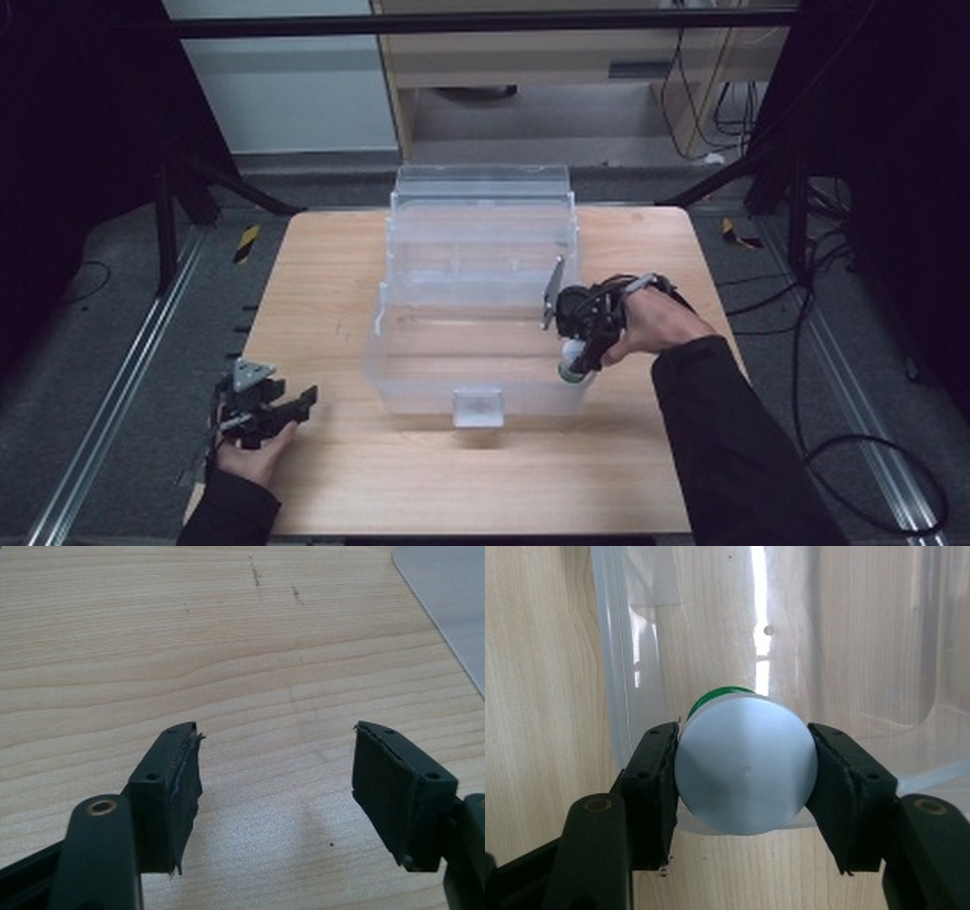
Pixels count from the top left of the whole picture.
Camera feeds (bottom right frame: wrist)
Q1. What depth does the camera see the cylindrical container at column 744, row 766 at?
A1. 8.5 centimetres

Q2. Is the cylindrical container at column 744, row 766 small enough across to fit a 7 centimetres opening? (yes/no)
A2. yes

